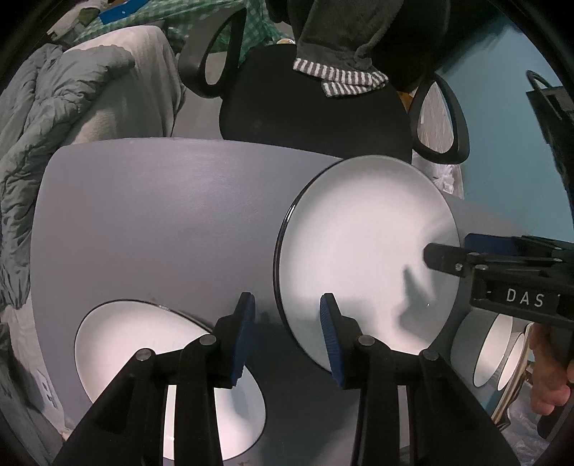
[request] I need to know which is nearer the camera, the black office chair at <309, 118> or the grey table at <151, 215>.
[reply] the grey table
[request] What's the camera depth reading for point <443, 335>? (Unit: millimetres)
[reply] ~201 mm
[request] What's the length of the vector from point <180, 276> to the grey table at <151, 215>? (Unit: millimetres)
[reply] ~55 mm
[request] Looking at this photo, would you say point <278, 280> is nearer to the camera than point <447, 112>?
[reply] yes
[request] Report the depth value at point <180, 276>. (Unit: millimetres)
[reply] ~156 mm
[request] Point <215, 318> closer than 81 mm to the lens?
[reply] no
